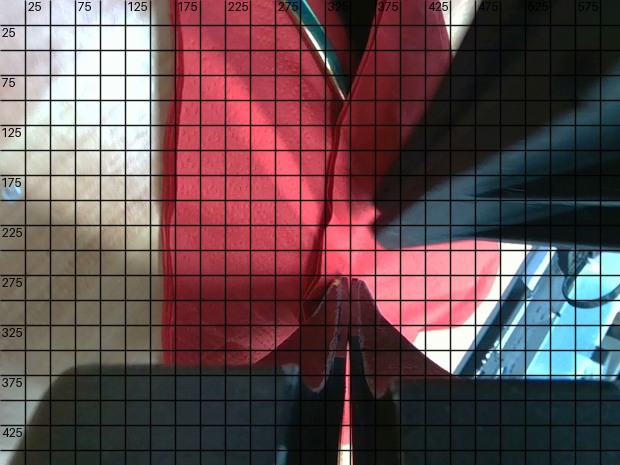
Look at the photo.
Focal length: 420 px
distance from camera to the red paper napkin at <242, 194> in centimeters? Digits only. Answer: 11
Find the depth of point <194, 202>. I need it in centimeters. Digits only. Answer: 10
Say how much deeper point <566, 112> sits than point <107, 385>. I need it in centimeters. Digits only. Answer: 3
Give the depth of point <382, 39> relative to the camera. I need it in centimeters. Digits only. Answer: 12
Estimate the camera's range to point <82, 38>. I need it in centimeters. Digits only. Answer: 8
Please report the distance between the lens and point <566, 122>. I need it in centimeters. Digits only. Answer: 6
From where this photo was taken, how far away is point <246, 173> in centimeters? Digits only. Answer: 11
